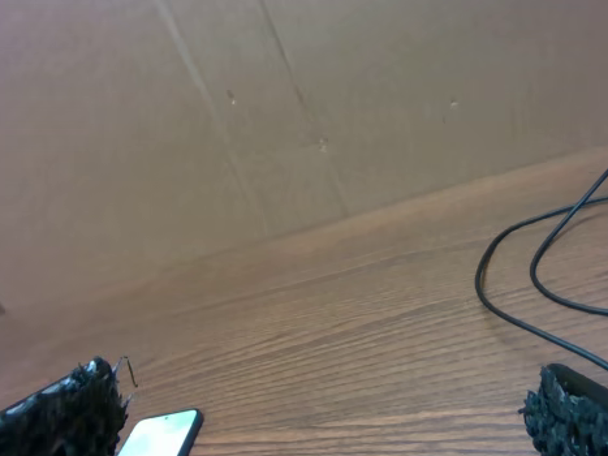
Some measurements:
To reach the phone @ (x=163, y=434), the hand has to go left.
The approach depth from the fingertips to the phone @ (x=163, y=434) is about 0.19 m.
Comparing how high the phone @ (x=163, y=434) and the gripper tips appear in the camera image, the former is lower.
